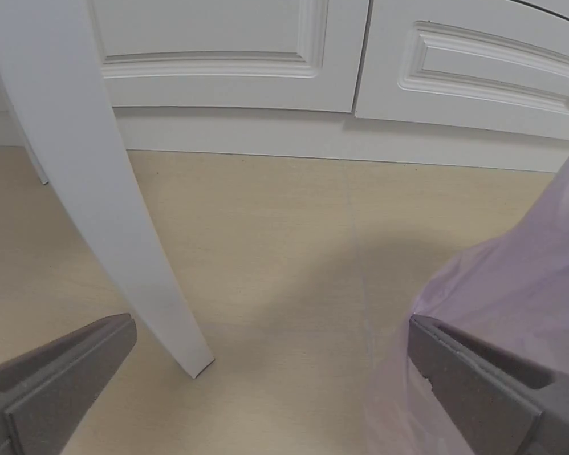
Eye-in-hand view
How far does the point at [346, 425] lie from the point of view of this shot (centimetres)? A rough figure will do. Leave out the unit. 22
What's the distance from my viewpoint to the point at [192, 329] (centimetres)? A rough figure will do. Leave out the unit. 19
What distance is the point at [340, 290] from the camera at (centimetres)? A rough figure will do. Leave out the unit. 30
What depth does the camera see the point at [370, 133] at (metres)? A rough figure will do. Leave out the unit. 0.40
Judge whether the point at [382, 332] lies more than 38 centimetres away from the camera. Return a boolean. false
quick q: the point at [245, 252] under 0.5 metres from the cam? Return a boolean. true
